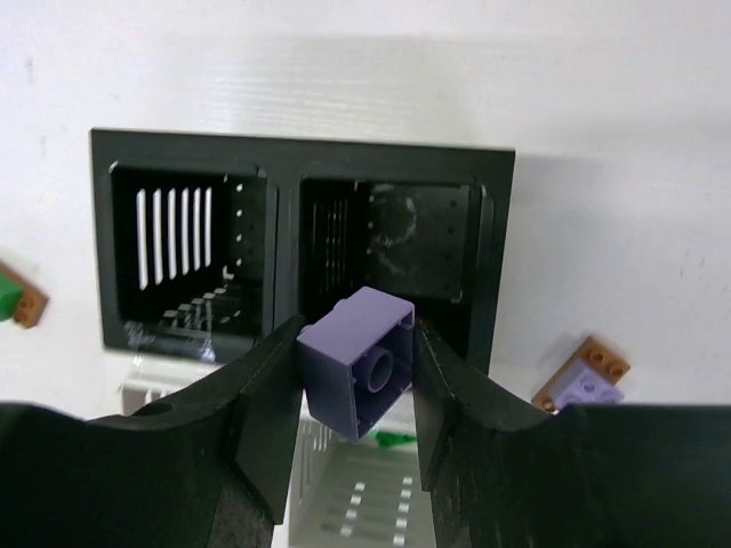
Would the lavender lego at (356,354) make it through a 32 millimetres-wide passage? (Y/N)

N.

